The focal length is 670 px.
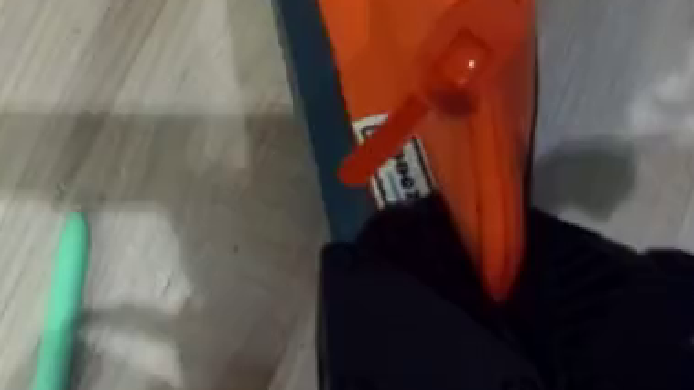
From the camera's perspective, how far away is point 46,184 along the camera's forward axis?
0.711ft

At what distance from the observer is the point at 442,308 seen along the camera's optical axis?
14.5 cm

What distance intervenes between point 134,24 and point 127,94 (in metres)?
0.025

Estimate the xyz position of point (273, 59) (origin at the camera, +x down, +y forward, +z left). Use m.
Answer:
(-0.050, 0.241, 0.027)

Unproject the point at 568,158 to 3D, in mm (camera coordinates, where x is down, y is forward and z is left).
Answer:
(-15, 276, -90)

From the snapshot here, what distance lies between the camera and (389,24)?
18.0cm

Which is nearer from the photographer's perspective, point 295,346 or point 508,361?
point 508,361

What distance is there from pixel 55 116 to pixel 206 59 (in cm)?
5.5

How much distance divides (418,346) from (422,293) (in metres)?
0.015

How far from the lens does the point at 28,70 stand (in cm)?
21.6

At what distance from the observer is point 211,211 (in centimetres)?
23.3

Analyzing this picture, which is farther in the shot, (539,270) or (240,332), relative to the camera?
(240,332)

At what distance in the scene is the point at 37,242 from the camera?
215mm

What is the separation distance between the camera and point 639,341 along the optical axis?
0.139m

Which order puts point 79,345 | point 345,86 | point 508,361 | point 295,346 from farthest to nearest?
point 295,346, point 79,345, point 345,86, point 508,361

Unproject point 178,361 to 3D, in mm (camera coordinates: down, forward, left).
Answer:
(57, 228, 58)

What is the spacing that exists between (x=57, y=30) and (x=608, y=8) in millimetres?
219

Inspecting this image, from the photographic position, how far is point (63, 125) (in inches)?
8.61

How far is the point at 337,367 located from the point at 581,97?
0.191 metres

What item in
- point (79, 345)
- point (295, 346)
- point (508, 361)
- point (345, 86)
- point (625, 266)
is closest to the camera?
point (508, 361)

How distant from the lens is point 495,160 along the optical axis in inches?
6.50
